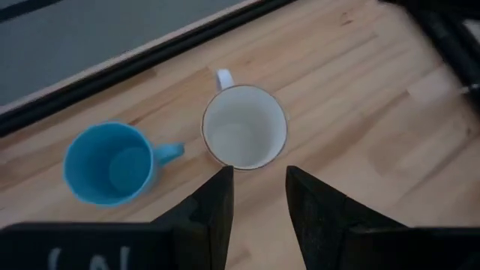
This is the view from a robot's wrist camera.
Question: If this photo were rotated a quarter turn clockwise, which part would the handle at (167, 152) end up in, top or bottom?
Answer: top

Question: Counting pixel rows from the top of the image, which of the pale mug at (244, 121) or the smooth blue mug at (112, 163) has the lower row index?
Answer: the pale mug

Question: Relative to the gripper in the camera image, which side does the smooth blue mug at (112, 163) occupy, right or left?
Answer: left

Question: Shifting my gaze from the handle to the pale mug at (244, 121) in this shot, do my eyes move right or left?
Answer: right

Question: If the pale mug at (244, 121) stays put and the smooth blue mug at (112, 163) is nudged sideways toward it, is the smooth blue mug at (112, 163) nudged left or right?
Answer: right

